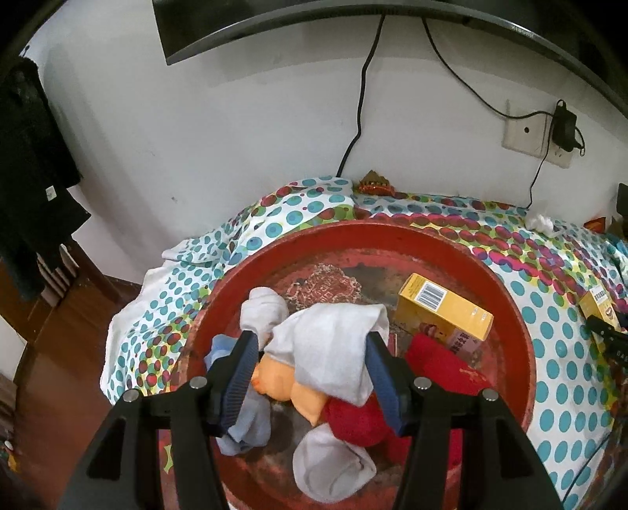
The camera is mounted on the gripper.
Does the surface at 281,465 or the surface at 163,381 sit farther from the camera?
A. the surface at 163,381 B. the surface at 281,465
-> A.
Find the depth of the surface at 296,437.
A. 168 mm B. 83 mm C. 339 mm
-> A.
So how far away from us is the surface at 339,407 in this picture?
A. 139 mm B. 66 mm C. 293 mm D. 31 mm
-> A.
